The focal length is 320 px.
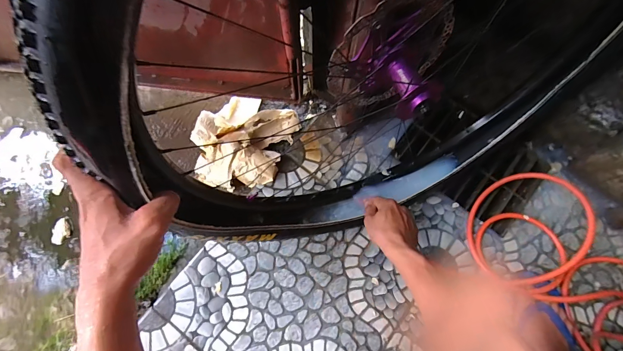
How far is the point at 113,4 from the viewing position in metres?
0.17

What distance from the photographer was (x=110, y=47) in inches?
7.22

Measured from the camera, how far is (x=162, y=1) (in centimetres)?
48.8

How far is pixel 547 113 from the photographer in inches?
25.26

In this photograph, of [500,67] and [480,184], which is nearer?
[500,67]

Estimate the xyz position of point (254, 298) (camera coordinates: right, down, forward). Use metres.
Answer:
(-0.111, 0.240, 0.621)

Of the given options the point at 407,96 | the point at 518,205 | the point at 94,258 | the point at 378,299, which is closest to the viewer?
the point at 94,258

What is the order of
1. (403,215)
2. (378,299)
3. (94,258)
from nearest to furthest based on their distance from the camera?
(94,258)
(403,215)
(378,299)

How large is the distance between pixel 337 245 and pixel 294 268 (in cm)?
10.0

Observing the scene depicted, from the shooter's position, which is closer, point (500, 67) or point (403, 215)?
point (403, 215)

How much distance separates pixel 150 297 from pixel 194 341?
5.15 inches

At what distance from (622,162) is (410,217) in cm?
43.0

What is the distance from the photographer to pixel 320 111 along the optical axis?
29.48 inches

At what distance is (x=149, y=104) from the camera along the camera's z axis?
2.428 feet

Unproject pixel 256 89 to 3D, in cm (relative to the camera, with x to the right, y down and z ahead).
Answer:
(-12.3, -19.1, 70.5)

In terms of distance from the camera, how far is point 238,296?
2.039 ft

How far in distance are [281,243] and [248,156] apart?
191mm

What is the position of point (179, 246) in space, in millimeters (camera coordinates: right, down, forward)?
(-278, 149, 671)

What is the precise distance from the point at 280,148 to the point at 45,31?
564 mm

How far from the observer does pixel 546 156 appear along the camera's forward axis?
28.33 inches

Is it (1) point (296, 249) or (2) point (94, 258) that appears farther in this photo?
(1) point (296, 249)

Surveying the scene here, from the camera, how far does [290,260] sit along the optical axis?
2.111 feet

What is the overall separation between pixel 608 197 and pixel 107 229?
3.013 ft
